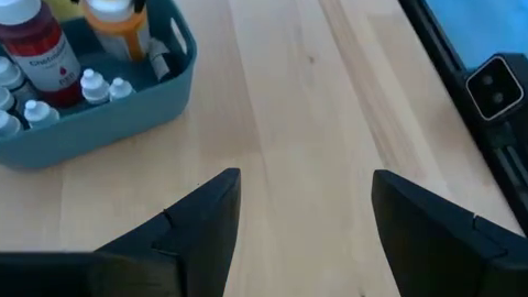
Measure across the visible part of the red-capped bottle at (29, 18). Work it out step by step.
Physical size ≈ 3.4 cm
Opposite edges: (0, 41), (47, 5)
Size in pixels = sqrt((47 - 0)^2 + (41 - 5)^2) = 59 px
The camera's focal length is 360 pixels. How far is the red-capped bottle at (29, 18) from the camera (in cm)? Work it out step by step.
Depth = focal length * physical size / size in pixels = 360 * 3.4 / 59 = 20.7 cm
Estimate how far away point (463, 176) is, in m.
0.291
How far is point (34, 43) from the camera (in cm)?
21.6
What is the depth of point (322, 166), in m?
0.277
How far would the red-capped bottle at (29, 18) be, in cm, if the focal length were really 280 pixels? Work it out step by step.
Depth = focal length * physical size / size in pixels = 280 * 3.4 / 59 = 16.1 cm
